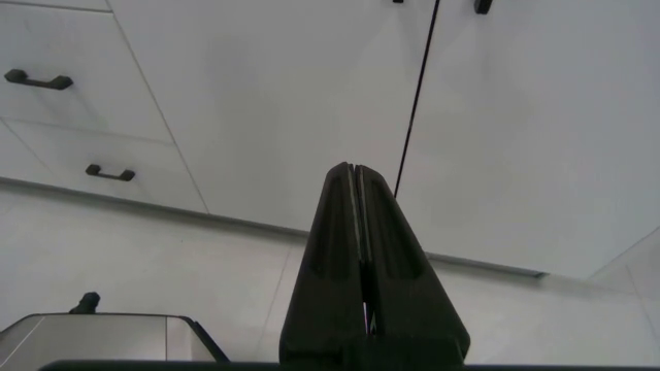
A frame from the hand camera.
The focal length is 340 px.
Camera-to-surface at (353, 127) range? Reply in plain English.
The camera sees the surface at (353, 127) at a depth of 0.495m.
Depth estimate for the surface at (155, 290), please. Reply in plain English.
The z-distance from the camera to the surface at (155, 290) is 0.753m.
Which one's nearer, the surface at (42, 181) or the surface at (233, 179)? Reply in plain English.
Between the surface at (42, 181) and the surface at (233, 179), the lens is nearest to the surface at (233, 179).
Is distance camera to the surface at (237, 106) smaller than 0.32m? True or false?
false
I want to know how far the surface at (353, 127) is from the surface at (42, 181). Reply in plain English.
The distance separating the surface at (353, 127) and the surface at (42, 181) is roughly 0.786m.
At what distance from the camera does the surface at (339, 20) appear? Reply in plain English.
The estimated depth of the surface at (339, 20) from the camera is 0.380m.
Tell me how far into the scene the surface at (56, 307) sits, measured from the camera. Reply in plain English.
The picture puts the surface at (56, 307) at a depth of 0.730m.
Kindly provide the distance between the surface at (56, 307) and the surface at (237, 106). Reply in plain English.
Between the surface at (56, 307) and the surface at (237, 106), the distance is 0.637m.
